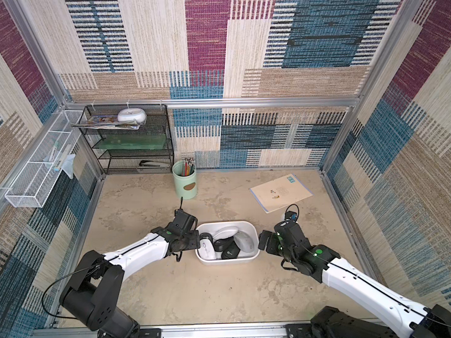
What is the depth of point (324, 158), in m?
1.218
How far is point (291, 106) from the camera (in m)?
1.006
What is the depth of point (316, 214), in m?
1.060
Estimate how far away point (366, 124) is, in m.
0.947
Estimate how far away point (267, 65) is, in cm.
85.9
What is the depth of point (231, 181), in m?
1.188
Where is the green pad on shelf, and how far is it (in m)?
(107, 142), 1.007 m
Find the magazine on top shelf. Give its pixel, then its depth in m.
(95, 121), 0.929 m
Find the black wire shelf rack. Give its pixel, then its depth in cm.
(130, 139), 109.6 cm
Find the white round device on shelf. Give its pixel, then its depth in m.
(129, 115), 0.912 m
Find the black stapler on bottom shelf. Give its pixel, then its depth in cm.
(144, 163), 111.7 cm
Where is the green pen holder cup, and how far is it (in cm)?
(185, 173), 103.3 cm
